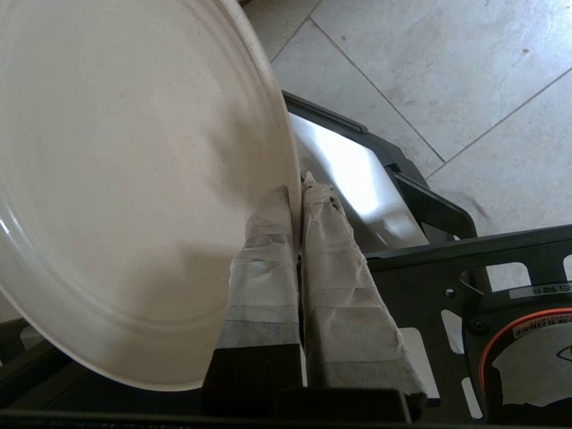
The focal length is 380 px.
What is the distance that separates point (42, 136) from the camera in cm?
19.1

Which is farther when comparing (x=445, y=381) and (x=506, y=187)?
(x=506, y=187)

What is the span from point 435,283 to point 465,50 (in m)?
0.46

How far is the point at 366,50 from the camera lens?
0.62 metres

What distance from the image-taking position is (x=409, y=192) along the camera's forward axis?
0.45 meters

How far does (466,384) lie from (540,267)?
0.292ft

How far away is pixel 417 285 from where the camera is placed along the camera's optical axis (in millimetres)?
248

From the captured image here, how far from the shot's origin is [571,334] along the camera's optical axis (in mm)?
189

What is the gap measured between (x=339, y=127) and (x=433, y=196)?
0.13m

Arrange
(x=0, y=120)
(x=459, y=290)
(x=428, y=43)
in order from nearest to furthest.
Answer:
(x=0, y=120)
(x=459, y=290)
(x=428, y=43)

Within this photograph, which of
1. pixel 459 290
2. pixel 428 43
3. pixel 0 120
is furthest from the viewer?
pixel 428 43

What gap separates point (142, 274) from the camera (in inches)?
8.13

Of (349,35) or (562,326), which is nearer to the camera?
(562,326)

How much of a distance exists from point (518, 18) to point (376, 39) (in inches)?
7.44

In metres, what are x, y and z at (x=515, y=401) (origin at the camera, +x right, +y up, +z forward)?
(0.110, -0.090, 0.187)

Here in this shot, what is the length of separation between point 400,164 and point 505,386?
304 millimetres

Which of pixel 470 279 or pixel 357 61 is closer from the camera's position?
pixel 470 279

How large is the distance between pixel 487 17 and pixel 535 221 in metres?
0.32

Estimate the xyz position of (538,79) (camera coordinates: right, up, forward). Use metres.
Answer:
(0.354, 0.189, 0.551)

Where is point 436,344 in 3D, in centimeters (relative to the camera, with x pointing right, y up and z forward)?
(9.7, -8.4, 25.2)

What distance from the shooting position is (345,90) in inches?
25.63

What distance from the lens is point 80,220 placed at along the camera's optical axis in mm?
205

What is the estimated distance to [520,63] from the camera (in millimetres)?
551
